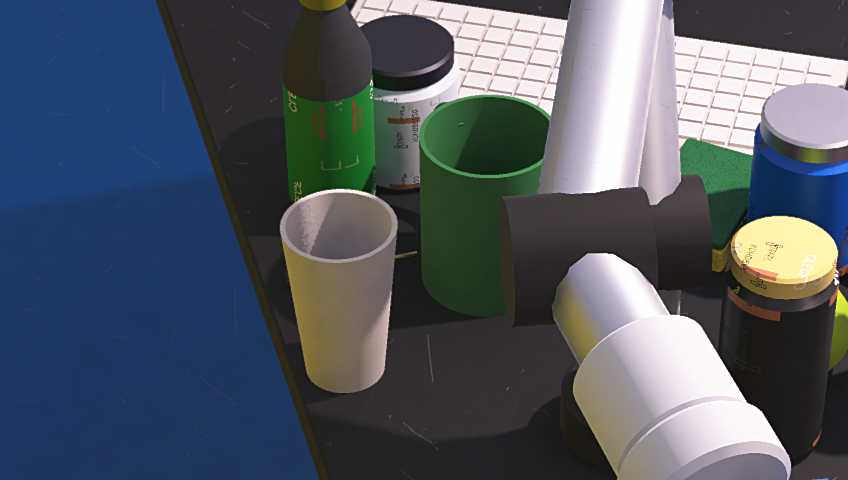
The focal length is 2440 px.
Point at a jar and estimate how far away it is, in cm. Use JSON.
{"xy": [781, 324], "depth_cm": 134.6}
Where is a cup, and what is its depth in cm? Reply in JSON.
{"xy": [341, 288], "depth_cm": 140.9}
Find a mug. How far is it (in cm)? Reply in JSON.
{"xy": [474, 199], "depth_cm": 146.7}
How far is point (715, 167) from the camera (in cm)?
160.0
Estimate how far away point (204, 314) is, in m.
2.502
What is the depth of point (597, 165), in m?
1.191
